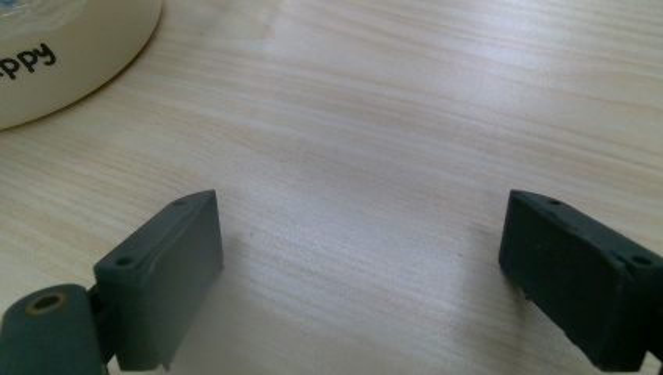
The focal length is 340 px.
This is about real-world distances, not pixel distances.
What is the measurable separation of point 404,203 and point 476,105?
0.055m

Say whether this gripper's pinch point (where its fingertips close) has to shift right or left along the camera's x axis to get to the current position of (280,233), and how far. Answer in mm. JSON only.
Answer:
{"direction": "left", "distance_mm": 25}

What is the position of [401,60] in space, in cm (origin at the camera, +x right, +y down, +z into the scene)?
(3.1, -5.6, 15.0)

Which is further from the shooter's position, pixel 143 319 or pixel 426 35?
pixel 426 35

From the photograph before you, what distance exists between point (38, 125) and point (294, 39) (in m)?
0.112

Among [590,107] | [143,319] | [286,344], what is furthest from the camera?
[590,107]

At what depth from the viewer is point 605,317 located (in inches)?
2.41

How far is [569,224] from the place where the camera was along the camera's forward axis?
0.071 metres

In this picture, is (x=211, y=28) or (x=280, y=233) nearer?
(x=280, y=233)

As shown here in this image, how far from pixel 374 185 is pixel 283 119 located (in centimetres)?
4.5

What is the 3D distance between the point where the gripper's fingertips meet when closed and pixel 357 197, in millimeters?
7

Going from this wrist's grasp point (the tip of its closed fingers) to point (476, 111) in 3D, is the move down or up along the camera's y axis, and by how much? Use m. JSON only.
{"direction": "up", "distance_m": 0.037}

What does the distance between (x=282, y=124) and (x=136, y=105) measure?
0.062 meters

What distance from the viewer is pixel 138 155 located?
0.420ft

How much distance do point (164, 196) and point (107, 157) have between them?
0.102 ft

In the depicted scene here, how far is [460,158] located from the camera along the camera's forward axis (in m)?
0.126

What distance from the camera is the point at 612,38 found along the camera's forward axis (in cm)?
15.7

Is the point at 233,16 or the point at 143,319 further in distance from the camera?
the point at 233,16

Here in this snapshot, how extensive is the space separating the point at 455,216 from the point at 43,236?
13.9cm

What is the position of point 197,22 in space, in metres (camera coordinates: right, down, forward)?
(-0.065, -0.080, 0.164)

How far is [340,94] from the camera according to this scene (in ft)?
0.462

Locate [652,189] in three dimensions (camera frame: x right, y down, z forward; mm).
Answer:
(114, 1, 119)

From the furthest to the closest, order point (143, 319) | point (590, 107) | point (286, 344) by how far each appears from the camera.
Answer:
point (590, 107) → point (286, 344) → point (143, 319)

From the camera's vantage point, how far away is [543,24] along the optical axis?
161 millimetres

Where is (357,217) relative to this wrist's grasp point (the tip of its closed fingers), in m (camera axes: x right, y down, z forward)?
(0.000, 0.004, 0.003)

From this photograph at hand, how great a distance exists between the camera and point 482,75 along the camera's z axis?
0.478ft

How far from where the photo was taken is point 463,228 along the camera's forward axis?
0.113m
